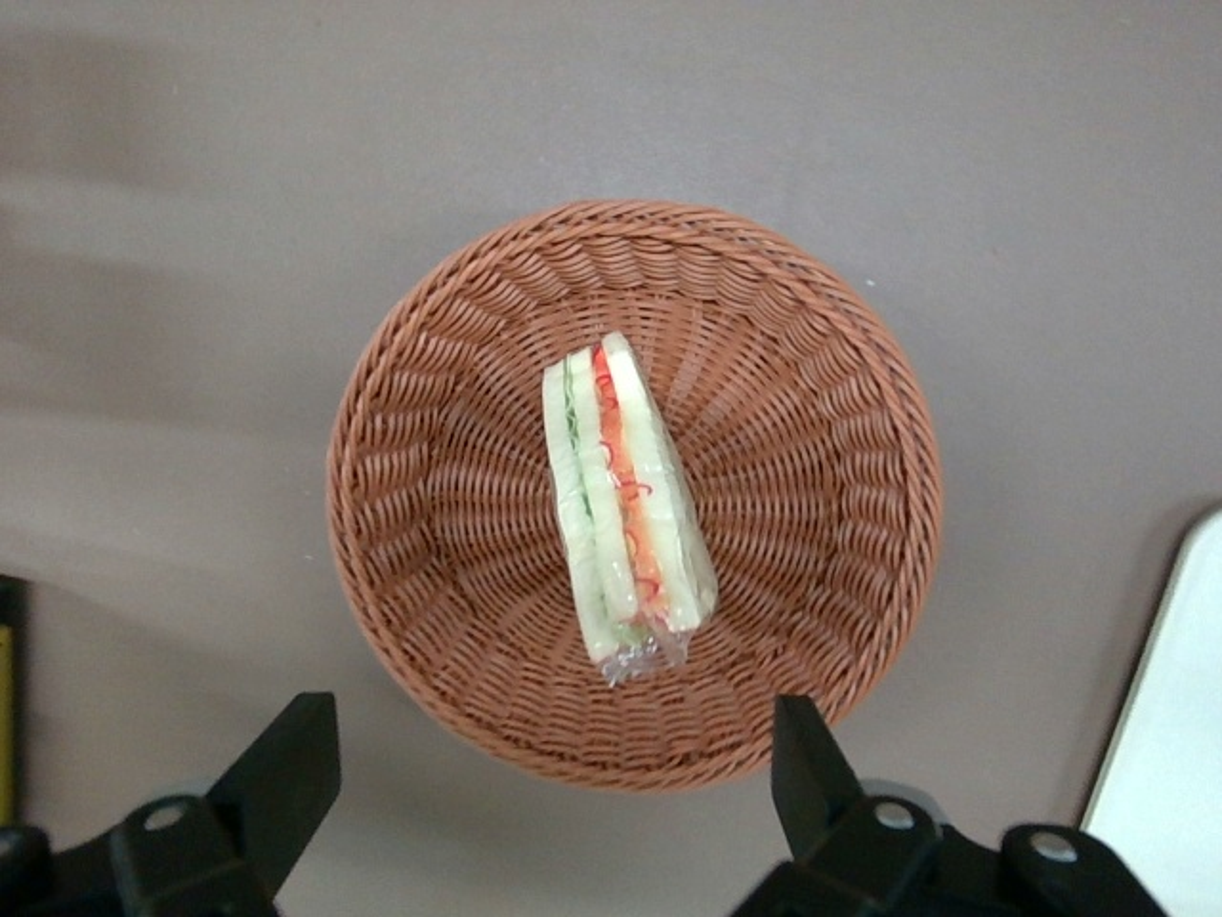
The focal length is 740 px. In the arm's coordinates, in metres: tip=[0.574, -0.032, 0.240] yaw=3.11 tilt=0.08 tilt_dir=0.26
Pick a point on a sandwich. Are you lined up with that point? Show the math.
Sandwich: at (625, 512)
Where the gripper would land: (608, 537)
Error right in the image ≈ 0.007 m
Error up in the image ≈ 0.007 m
Image right, in the arm's axes = (cos(yaw), sin(yaw)) = (cos(3.11), sin(3.11)) = (-1.000, 0.032)
Image up, in the arm's axes = (-sin(yaw), cos(yaw)) = (-0.032, -1.000)
Move = error right × image right + error up × image up = 0.007 × (-1.000, 0.032) + 0.007 × (-0.032, -1.000) = (-0.007, -0.007) m
Goal = tip + move = (0.574, -0.032) + (-0.007, -0.007) = (0.567, -0.039) m
Length of the move = √((-0.007)² + (-0.007)²) = 0.010 m
Lined up (within 0.02 m)? 0.010 < 0.02, so yes
